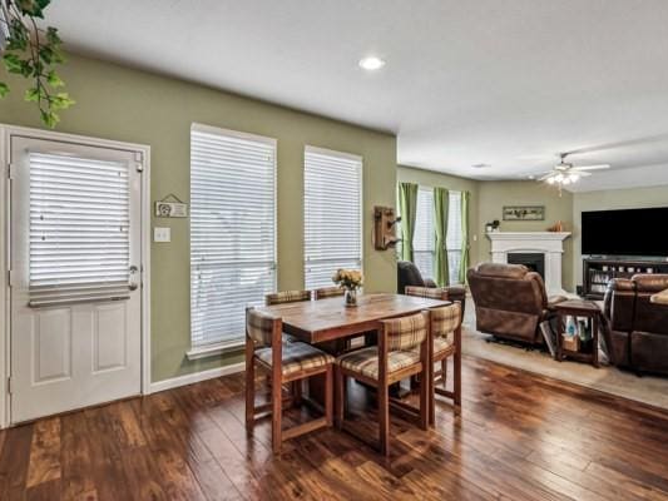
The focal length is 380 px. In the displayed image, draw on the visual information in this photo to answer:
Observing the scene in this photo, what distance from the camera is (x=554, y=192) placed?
844 centimetres

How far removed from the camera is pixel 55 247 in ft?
9.15

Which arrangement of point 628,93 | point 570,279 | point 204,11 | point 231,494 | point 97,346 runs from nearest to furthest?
point 231,494 < point 204,11 < point 97,346 < point 628,93 < point 570,279

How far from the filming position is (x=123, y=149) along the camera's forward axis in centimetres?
305

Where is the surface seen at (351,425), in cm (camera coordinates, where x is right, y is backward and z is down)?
(12, -263, 122)

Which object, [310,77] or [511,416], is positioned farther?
[310,77]

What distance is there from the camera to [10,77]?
2625 millimetres

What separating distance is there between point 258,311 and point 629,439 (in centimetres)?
260

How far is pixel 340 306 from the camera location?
3056mm

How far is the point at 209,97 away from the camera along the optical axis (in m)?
3.51

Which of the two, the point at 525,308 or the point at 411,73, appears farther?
the point at 525,308

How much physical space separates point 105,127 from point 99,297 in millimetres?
1350

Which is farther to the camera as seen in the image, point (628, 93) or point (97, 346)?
point (628, 93)

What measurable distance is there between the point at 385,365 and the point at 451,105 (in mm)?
2987

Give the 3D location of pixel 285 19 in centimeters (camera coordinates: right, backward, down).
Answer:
(-32, -246, -151)

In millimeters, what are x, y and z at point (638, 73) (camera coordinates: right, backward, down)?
(2597, -3196, -1512)

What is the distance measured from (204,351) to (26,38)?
2.75 meters

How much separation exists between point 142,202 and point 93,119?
27.9 inches

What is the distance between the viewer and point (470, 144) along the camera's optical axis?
5.61 m

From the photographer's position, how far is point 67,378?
9.33 ft

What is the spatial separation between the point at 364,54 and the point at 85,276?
9.01 feet

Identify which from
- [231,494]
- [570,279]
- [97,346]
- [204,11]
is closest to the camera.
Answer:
[231,494]

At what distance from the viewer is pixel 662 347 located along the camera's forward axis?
336cm
